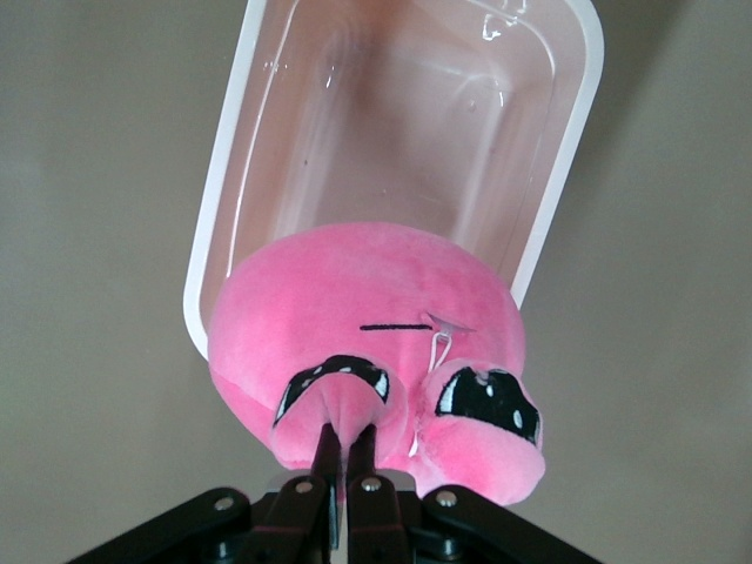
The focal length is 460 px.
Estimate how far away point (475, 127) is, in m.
0.434
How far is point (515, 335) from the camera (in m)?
0.230
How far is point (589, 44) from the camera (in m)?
0.294
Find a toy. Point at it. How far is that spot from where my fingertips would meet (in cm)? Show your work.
Where the fingertips would meet: at (348, 449), depth: about 16.4 cm
Toy: at (350, 326), depth: about 20.3 cm
Forward = object depth - fingertip depth = 20.3 - 16.4 = 3.9 cm
Right of the fingertips: about -0.2 cm
Down from the fingertips: about -4.1 cm
Total distance = sqrt(forward^2 + right^2 + down^2) = sqrt(3.9^2 + (-0.2)^2 + (-4.1)^2) = 5.7 cm
